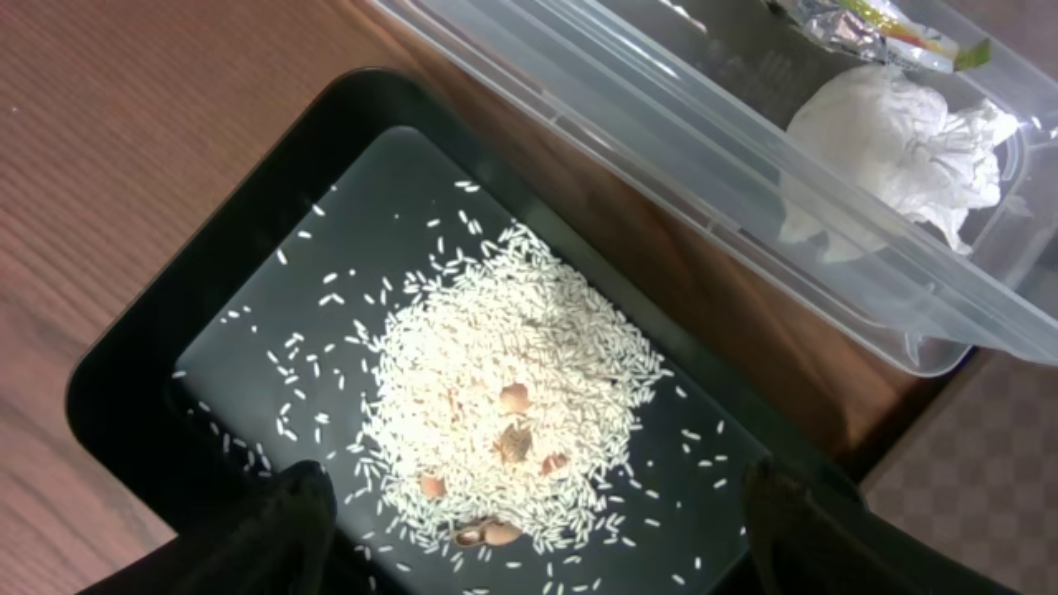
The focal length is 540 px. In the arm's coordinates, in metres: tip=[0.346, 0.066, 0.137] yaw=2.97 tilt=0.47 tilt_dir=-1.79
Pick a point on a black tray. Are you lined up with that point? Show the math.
Black tray: at (372, 126)
Going straight down, the gripper lands at: (522, 382)
Offset right in the image ≈ -0.067 m
Offset up in the image ≈ 0.110 m
Image right, in the arm's axes = (cos(yaw), sin(yaw)) = (cos(2.97), sin(2.97)) = (-0.985, 0.171)
Image up, in the arm's axes = (-sin(yaw), cos(yaw)) = (-0.171, -0.985)
Move = offset right * image right + offset up * image up = -0.067 * (-0.985, 0.171) + 0.110 * (-0.171, -0.985) = (0.047, -0.120) m
Target = tip + move = (0.346, 0.066) + (0.047, -0.120) = (0.393, -0.054) m
Distance to move = sqrt(0.047^2 + (-0.120)^2) = 0.129 m
Lined up (within 0.02 m)? 0.129 >= 0.02, so no
